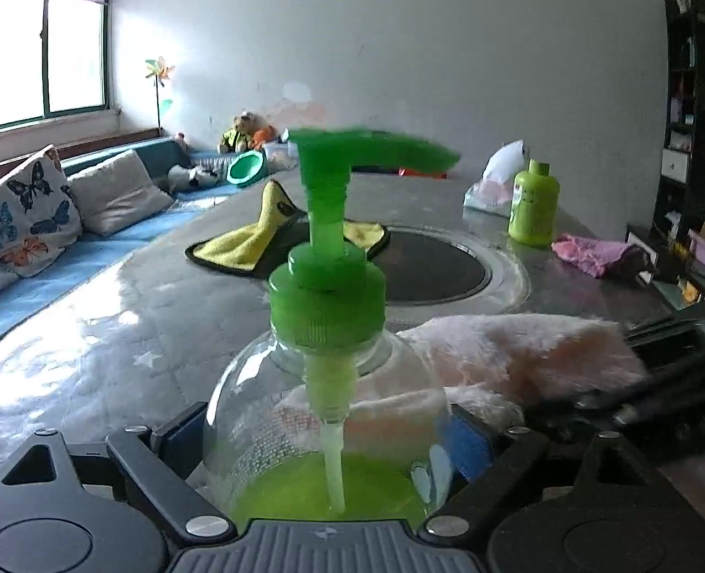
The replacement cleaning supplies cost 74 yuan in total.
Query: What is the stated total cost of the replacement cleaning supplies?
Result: 74 yuan
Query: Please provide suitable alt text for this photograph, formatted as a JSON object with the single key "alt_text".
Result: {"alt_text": "A gripper at a clear pump bottle on a table, with cloths nearby and a sofa by the window."}
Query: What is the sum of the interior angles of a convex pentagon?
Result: 540 degrees
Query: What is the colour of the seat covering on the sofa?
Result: The seat covering on the sofa is blue.
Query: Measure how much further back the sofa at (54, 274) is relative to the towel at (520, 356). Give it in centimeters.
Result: 100.6 centimeters
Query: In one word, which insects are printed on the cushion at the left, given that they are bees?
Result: Butterflies
